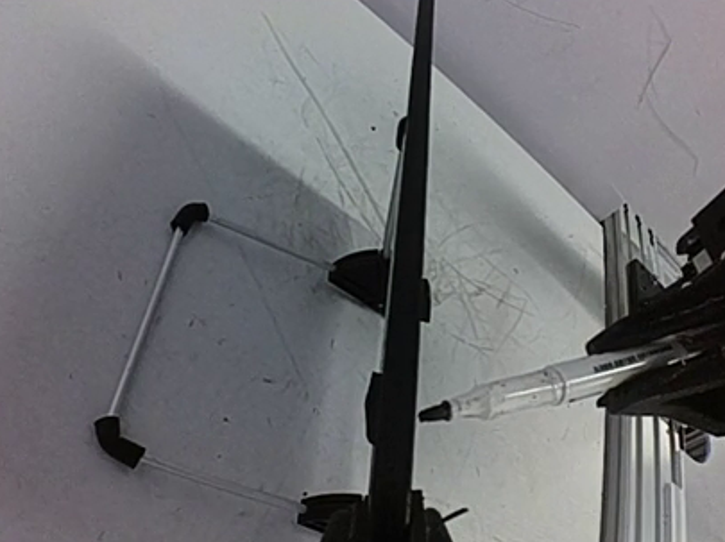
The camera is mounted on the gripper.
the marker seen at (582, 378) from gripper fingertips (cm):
6.5
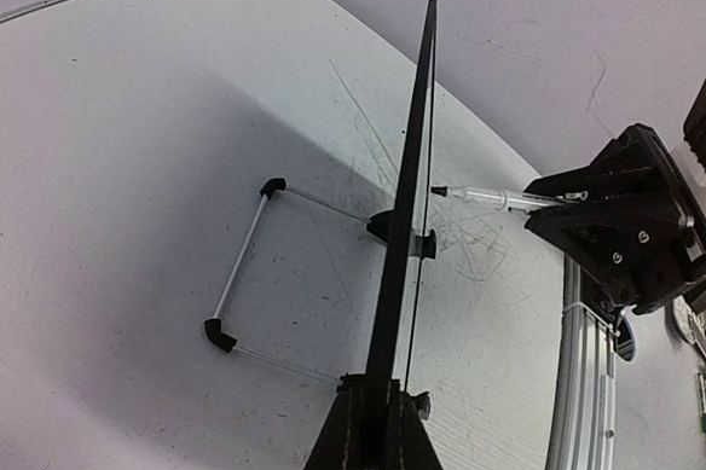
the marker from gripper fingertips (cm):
10.8
